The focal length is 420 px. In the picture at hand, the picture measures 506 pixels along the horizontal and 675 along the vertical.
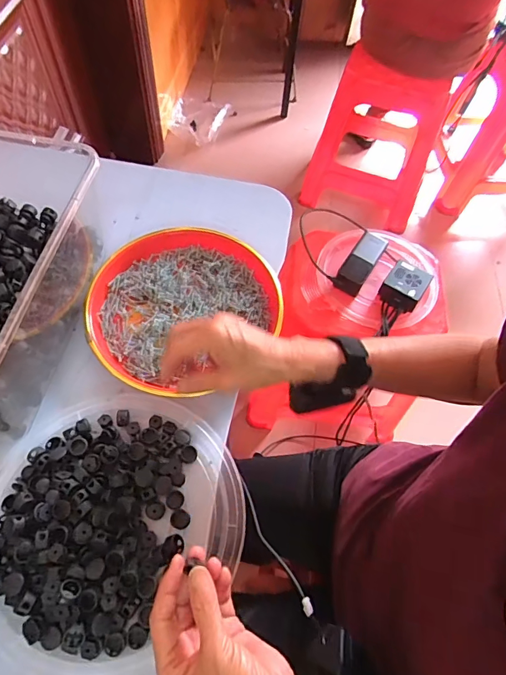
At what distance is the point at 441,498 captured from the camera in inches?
11.87

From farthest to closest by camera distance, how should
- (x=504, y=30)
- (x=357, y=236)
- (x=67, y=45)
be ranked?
(x=504, y=30)
(x=67, y=45)
(x=357, y=236)

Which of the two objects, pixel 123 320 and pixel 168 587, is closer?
pixel 168 587

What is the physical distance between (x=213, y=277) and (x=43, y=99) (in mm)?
989

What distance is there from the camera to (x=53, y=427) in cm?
42.6

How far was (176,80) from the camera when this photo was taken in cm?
181.6

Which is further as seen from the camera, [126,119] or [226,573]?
[126,119]

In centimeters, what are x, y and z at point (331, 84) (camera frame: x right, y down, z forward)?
(34.9, -112.7, 186.6)

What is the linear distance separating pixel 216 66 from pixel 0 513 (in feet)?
6.80

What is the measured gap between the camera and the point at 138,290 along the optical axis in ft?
1.67

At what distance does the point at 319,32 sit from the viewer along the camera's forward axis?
215.7 centimetres

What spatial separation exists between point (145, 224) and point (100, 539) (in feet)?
1.28

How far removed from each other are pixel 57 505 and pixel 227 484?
0.15m

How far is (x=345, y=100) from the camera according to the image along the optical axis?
4.151 feet

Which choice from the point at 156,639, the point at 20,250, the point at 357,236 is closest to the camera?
the point at 156,639

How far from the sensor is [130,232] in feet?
1.84

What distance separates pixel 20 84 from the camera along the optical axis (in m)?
1.03

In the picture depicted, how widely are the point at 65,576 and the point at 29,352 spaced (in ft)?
0.67

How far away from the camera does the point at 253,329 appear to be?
396 mm

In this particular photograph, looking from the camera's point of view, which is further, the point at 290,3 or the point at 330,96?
the point at 330,96

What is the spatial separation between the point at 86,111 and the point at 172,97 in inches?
23.72

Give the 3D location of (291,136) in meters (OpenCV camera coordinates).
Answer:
(0.168, -0.885, 1.850)

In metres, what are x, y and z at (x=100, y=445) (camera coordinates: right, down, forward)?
(-0.149, 0.105, 0.409)
